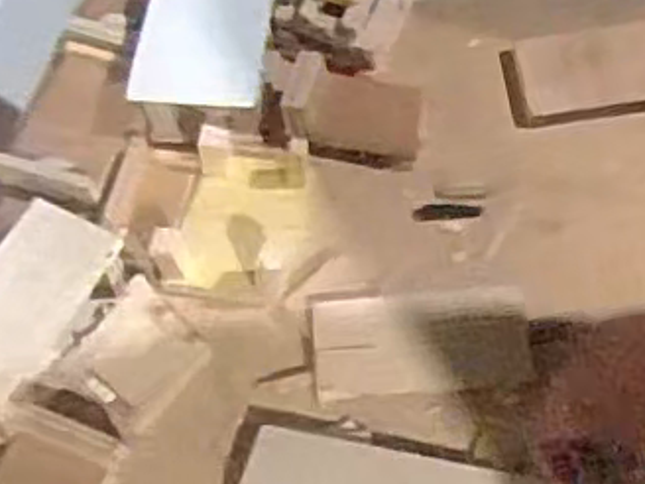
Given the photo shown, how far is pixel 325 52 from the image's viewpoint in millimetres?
807

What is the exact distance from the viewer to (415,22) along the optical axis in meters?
0.823

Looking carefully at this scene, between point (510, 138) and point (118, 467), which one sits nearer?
point (118, 467)

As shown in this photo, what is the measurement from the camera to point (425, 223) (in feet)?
2.426

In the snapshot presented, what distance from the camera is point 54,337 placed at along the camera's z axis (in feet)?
2.290

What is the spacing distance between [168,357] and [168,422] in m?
0.040

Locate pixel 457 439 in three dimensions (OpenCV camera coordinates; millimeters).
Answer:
(83, 121, 667)

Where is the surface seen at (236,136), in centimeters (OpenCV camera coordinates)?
(-5.8, -7.2, 75.2)

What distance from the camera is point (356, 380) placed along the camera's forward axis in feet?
2.240

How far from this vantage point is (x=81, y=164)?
76.6cm

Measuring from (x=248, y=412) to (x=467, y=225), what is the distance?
19.2cm

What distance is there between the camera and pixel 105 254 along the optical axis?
700 millimetres

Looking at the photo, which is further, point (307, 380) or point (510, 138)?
point (510, 138)

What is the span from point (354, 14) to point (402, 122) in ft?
0.271

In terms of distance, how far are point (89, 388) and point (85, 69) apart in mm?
253

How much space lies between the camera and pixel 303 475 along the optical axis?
2.101ft

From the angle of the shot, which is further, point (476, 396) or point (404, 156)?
point (404, 156)

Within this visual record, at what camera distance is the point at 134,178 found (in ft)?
2.470

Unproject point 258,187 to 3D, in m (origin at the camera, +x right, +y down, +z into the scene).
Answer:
(-0.043, -0.037, 0.750)

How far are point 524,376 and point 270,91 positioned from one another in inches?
10.90

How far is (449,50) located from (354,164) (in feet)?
0.435
